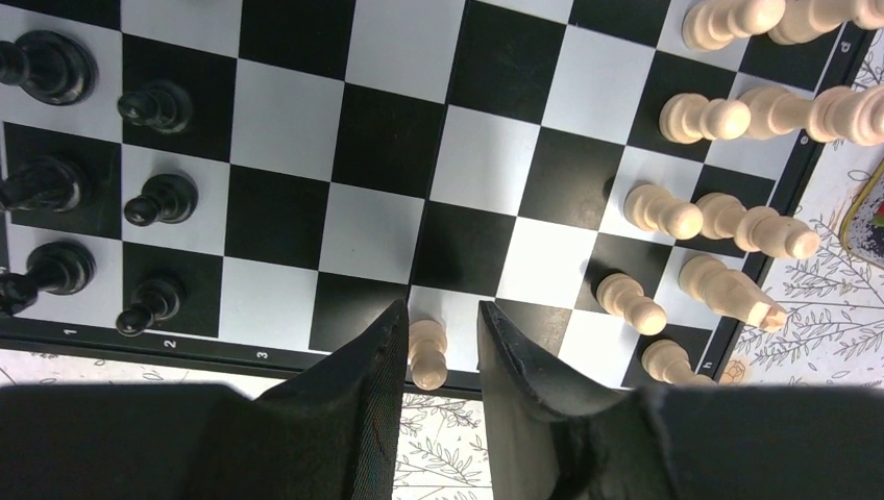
How about the pale rook at pixel <713, 283>, does it exceed 3 centimetres across?
Answer:
no
